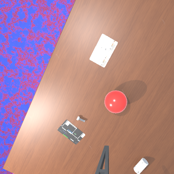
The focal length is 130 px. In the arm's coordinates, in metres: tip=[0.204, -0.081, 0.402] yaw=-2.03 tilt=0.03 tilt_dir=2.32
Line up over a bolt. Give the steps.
Bolt: pixel (80, 119)
Where the gripper would land: (122, 81)
Error right in the image ≈ -0.137 m
Error up in the image ≈ -0.128 m
Image right, in the arm's axes = (cos(yaw), sin(yaw)) = (cos(-2.03), sin(-2.03)) = (-0.443, -0.896)
Image up, in the arm's axes = (-sin(yaw), cos(yaw)) = (0.896, -0.443)
Move = error right × image right + error up × image up = -0.137 × (-0.443, -0.896) + (-0.128) × (0.896, -0.443) = (-0.054, 0.179) m
New position = tip + move = (0.204, -0.081) + (-0.054, 0.179) = (0.150, 0.098) m
Distance to move = √((-0.054)² + 0.179²) = 0.187 m
Lined up before moving (within 0.02 m)? 0.187 ≥ 0.02, so no
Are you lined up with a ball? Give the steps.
Ball: pixel (115, 101)
Where the gripper would land: (122, 81)
Error right in the image ≈ -0.023 m
Error up in the image ≈ -0.045 m
Image right, in the arm's axes = (cos(yaw), sin(yaw)) = (cos(-2.03), sin(-2.03)) = (-0.443, -0.896)
Image up, in the arm's axes = (-sin(yaw), cos(yaw)) = (0.896, -0.443)
Move = error right × image right + error up × image up = -0.023 × (-0.443, -0.896) + (-0.045) × (0.896, -0.443) = (-0.030, 0.041) m
New position = tip + move = (0.204, -0.081) + (-0.030, 0.041) = (0.174, -0.040) m
Distance to move = √((-0.030)² + 0.041²) = 0.051 m
Lined up (within 0.02 m)? 0.051 ≥ 0.02, so no
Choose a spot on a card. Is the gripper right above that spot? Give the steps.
Card: pixel (103, 50)
Where the gripper would land: (122, 81)
Error right in the image ≈ -0.062 m
Error up in the image ≈ 0.096 m
Image right, in the arm's axes = (cos(yaw), sin(yaw)) = (cos(-2.03), sin(-2.03)) = (-0.443, -0.896)
Image up, in the arm's axes = (-sin(yaw), cos(yaw)) = (0.896, -0.443)
Move = error right × image right + error up × image up = -0.062 × (-0.443, -0.896) + 0.096 × (0.896, -0.443) = (0.113, 0.013) m
New position = tip + move = (0.204, -0.081) + (0.113, 0.013) = (0.317, -0.068) m
Distance to move = √(0.113² + 0.013²) = 0.114 m
Lined up (within 0.02 m)? 0.114 ≥ 0.02, so no
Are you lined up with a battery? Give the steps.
Battery: pixel (140, 166)
Where the gripper would land: (122, 81)
Error right in the image ≈ 0.071 m
Error up in the image ≈ -0.288 m
Image right, in the arm's axes = (cos(yaw), sin(yaw)) = (cos(-2.03), sin(-2.03)) = (-0.443, -0.896)
Image up, in the arm's axes = (-sin(yaw), cos(yaw)) = (0.896, -0.443)
Move = error right × image right + error up × image up = 0.071 × (-0.443, -0.896) + (-0.288) × (0.896, -0.443) = (-0.290, 0.064) m
New position = tip + move = (0.204, -0.081) + (-0.290, 0.064) = (-0.086, -0.017) m
Distance to move = √((-0.290)² + 0.064²) = 0.297 m
Lined up (within 0.02 m)? 0.297 ≥ 0.02, so no
